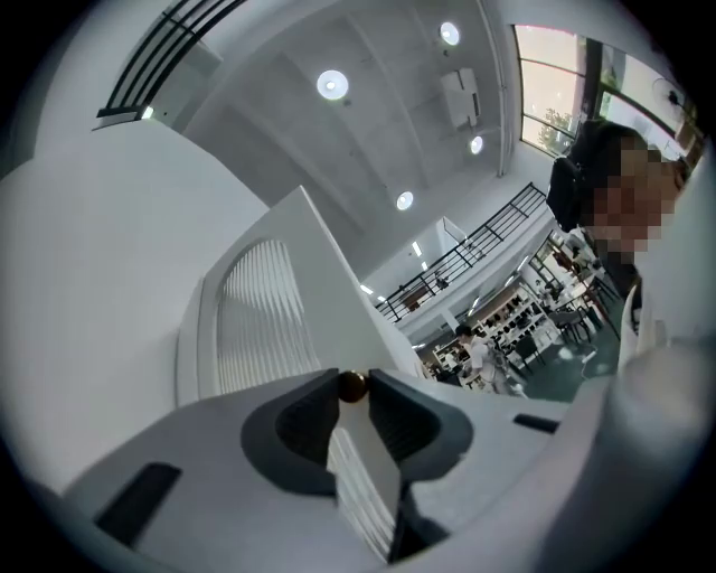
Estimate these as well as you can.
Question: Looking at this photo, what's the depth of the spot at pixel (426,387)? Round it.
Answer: 0.07 m

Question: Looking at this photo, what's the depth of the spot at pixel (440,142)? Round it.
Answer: 4.00 m

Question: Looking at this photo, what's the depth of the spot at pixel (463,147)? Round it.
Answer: 4.12 m

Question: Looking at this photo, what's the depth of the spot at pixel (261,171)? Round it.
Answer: 3.29 m

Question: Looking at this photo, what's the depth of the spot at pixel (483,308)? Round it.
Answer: 5.85 m

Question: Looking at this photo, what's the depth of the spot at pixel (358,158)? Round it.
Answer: 4.04 m

